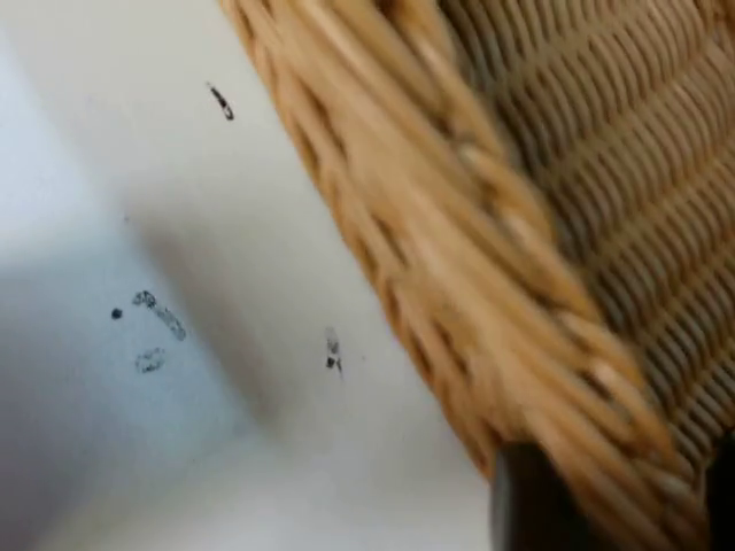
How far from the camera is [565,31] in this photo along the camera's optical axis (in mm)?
179

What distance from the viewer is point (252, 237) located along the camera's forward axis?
142mm

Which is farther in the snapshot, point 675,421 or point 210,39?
point 675,421

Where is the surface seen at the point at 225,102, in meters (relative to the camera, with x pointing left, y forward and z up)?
(0.029, 0.141, 0.037)

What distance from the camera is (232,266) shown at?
13.9cm

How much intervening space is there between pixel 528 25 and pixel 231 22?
0.073 metres

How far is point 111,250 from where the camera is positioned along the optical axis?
12.7 centimetres

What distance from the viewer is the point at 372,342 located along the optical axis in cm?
15.4

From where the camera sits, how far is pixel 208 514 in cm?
13.3

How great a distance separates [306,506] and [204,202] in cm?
6.4

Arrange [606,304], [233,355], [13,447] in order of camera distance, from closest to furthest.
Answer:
[13,447] → [233,355] → [606,304]

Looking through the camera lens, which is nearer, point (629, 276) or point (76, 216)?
point (76, 216)

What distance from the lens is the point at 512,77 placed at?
168 mm

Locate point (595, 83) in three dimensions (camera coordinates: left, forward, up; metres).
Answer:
(-0.058, 0.183, 0.053)

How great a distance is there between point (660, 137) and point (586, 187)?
0.114ft

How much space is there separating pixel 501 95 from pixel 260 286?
7.3 cm

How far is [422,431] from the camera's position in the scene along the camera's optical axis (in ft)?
0.523

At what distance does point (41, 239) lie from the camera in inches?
4.79

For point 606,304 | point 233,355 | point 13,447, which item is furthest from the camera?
point 606,304

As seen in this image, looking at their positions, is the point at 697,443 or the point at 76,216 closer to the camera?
the point at 76,216

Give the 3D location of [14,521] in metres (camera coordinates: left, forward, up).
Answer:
(0.058, 0.116, -0.038)
